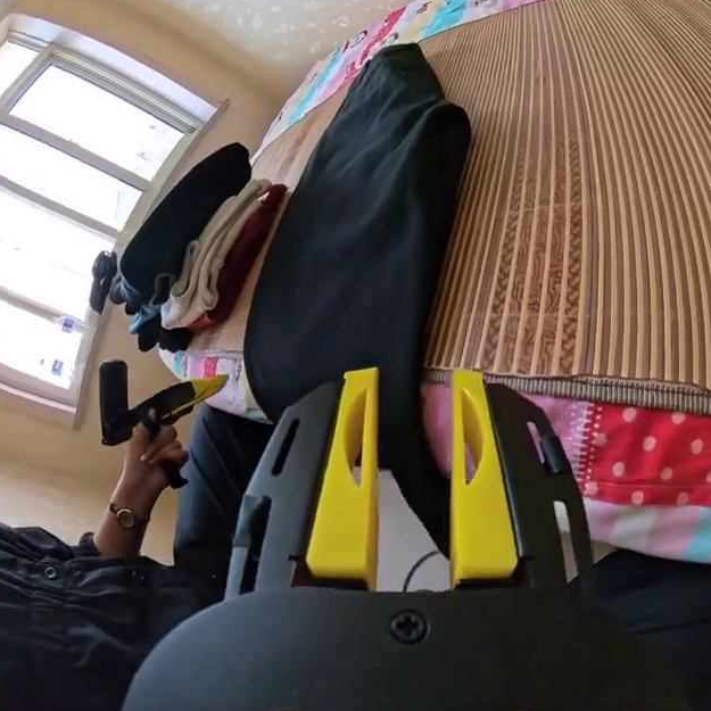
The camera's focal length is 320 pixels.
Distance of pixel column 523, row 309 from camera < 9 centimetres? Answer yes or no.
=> no
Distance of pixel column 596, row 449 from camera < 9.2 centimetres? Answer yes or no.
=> no
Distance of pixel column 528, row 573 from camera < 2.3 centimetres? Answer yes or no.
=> no
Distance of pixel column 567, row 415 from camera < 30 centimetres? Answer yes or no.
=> yes
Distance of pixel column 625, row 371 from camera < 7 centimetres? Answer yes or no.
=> no
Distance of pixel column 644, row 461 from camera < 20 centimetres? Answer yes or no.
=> yes
